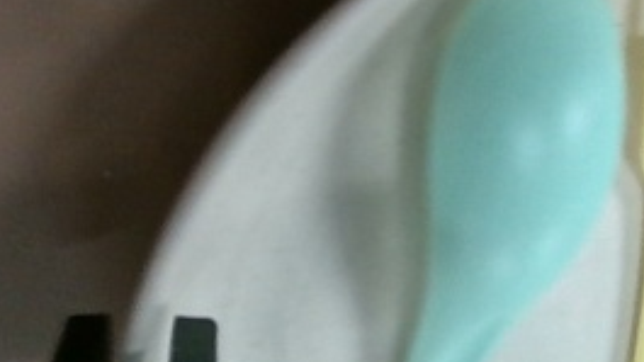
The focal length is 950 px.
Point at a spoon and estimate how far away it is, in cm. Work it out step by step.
Location: (528, 71)
Edge pixels: (428, 200), (594, 224)
Span in pixels = √((594 − 428)² + (224 − 200)²) = 168 px
True span ≈ 2.9 cm
Depth = focal length × true span / span in pixels = 950 × 2.9 / 168 = 16.4 cm
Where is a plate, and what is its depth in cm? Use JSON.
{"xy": [292, 244], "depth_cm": 17.4}
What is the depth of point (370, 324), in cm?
18.6
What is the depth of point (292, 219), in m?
0.173
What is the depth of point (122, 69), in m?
0.161
